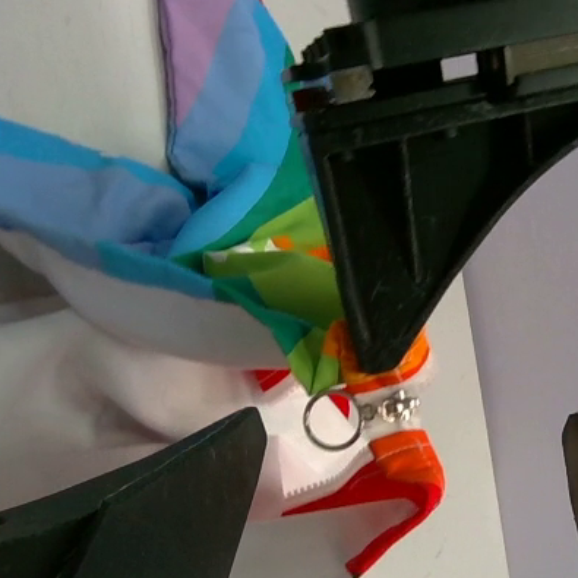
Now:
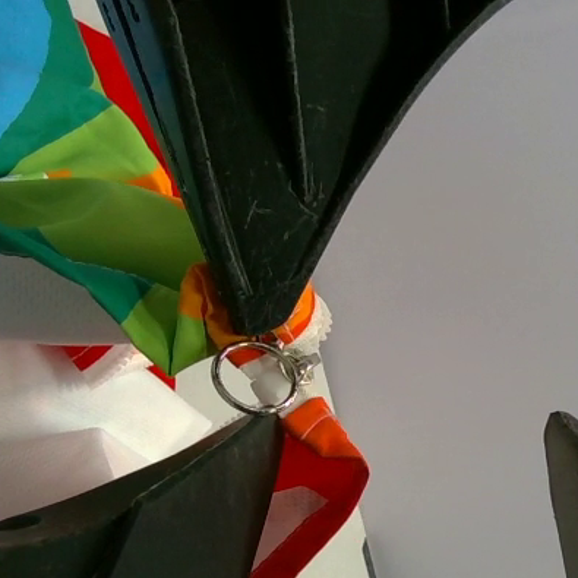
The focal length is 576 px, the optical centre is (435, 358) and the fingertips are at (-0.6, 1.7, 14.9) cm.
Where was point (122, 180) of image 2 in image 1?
[311, 250]
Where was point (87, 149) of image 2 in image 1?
[302, 219]
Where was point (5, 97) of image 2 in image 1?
[251, 187]
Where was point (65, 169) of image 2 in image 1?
[286, 234]
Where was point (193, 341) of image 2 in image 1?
[329, 374]
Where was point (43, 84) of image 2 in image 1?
[279, 175]
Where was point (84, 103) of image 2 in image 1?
[306, 187]
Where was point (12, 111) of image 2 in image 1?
[255, 197]
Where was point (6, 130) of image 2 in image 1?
[249, 211]
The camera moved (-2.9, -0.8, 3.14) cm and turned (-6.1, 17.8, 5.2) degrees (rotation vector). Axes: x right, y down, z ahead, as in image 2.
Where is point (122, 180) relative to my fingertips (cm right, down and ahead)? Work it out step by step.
Match in image 1: (311, 250)
Lens distortion: too large to triangulate
Depth ≈ 28.8 cm
Right of the camera ≈ -15.9 cm
Down from the camera ≈ -9.0 cm
Offset = (right, down, depth) - fingertips = (-15.9, -9.0, 28.8) - (-0.6, 1.7, 14.9) = (-15.3, -10.7, 13.9) cm
Would the fingertips close on that exact spot? no
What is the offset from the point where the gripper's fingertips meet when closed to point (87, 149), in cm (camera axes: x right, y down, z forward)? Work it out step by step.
Match in image 1: (302, 219)
Lens distortion: too large to triangulate
Depth ≈ 27.7 cm
Right of the camera ≈ -17.0 cm
Down from the camera ≈ -10.2 cm
Offset = (right, down, depth) - fingertips = (-17.0, -10.2, 27.7) - (-0.6, 1.7, 14.9) = (-16.4, -11.9, 12.8) cm
Would the fingertips close on that exact spot? no
